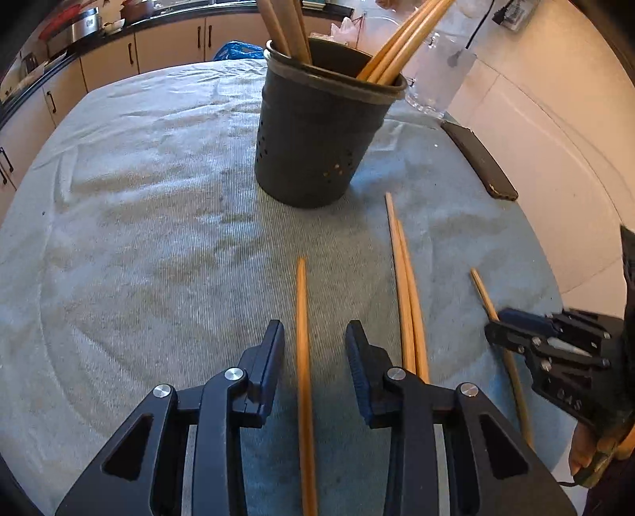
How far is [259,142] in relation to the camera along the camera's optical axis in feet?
0.466

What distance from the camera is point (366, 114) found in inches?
4.14

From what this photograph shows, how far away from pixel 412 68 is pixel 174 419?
543mm

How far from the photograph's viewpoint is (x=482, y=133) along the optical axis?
1.359 ft

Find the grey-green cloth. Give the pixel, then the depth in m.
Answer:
(138, 237), 0.132 m

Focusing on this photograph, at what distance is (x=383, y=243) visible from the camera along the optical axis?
0.172 m

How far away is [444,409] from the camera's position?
2.48 inches

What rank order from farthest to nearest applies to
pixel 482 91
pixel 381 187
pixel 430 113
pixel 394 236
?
pixel 482 91
pixel 430 113
pixel 381 187
pixel 394 236

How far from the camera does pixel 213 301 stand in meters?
0.127

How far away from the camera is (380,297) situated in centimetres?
15.2

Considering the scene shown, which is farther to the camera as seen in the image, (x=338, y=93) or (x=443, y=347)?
(x=443, y=347)

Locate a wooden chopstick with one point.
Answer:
[303, 377]

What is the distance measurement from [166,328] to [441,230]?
0.219 metres

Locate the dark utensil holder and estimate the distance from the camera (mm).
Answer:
(317, 139), 118 mm

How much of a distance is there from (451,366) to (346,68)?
21.6 cm

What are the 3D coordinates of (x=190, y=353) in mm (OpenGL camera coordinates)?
(-67, -47, -112)

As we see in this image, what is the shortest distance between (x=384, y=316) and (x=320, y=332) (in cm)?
4.3

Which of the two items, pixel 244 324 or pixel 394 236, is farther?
pixel 394 236

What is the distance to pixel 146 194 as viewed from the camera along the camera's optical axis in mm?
147

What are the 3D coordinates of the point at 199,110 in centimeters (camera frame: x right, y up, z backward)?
(-12.7, 16.8, -20.6)
